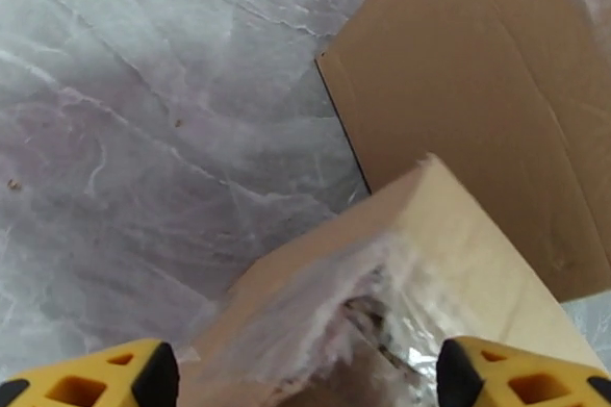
<question>How far should the end effector advance along its axis to be level with the taped box near (510, 52), in cm? Digits only.</question>
<answer>14.6</answer>
<question>Report the horizontal and vertical correction that brings the gripper in line with the taped box near (510, 52). (in cm)</question>
<answer>right: 10.1, up: 3.2</answer>
